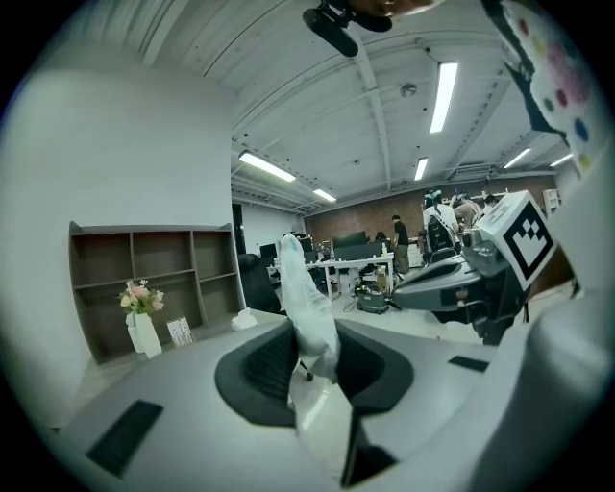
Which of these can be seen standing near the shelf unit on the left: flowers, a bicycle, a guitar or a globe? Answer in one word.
Flowers
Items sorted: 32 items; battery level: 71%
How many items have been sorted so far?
32 items have been sorted so far.
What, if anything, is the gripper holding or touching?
A crumpled, whitish translucent plastic item
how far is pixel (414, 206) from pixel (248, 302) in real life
About 5.43 metres.
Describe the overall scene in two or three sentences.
This is a wide fisheye view of a large indoor workspace with a white ceiling and long bright lights. A dark shelf unit stands against a pale wall on the left, while desks, monitors and several people are in the background. Robotic equipment and a cube with a black-and-white square marker are on the right.
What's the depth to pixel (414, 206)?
Somewhere near 4.16 metres.
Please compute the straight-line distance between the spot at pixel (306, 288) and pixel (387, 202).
Roughly 5.51 metres.
